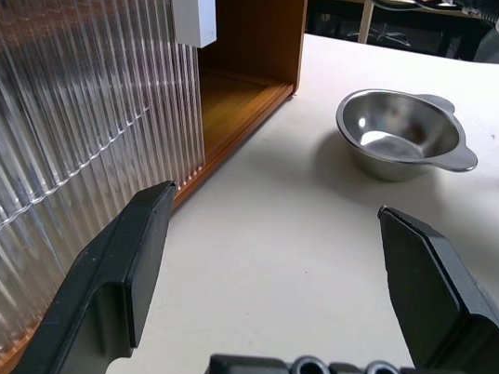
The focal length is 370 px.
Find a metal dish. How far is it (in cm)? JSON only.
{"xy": [401, 135], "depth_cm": 37.1}
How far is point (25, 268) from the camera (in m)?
0.17
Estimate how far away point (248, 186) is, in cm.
31.4
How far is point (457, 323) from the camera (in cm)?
7.0
